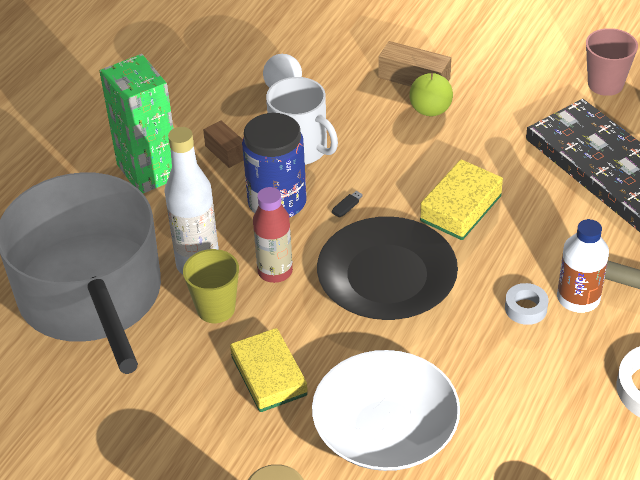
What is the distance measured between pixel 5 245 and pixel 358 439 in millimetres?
528

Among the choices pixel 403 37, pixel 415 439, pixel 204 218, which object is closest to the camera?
pixel 415 439

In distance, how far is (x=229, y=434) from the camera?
1.650 meters

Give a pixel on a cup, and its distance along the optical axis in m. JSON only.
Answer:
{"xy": [609, 60], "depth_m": 2.003}

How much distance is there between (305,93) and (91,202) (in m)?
0.359

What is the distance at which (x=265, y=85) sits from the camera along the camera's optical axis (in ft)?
6.909

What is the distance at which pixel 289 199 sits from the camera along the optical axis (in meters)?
1.872

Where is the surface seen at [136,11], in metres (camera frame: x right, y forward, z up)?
(-0.303, 2.248, 0.378)

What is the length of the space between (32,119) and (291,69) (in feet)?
1.315

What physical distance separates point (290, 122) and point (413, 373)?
0.393 m

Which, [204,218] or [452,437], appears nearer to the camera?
[452,437]

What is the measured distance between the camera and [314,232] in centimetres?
188.3

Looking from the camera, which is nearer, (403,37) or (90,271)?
(90,271)

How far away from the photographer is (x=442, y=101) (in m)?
2.006

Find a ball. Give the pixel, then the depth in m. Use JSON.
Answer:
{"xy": [281, 68], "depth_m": 2.048}

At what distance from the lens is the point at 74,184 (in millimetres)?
1822

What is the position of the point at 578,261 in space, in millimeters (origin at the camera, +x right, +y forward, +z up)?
(324, 1705, -27)

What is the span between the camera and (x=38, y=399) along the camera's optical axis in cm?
169.6

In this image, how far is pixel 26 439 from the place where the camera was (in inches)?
65.12
